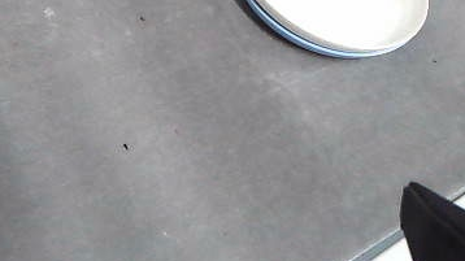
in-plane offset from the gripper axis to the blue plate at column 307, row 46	10.6 centimetres right; 9.9 centimetres down.
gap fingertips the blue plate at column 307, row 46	41.6 centimetres.
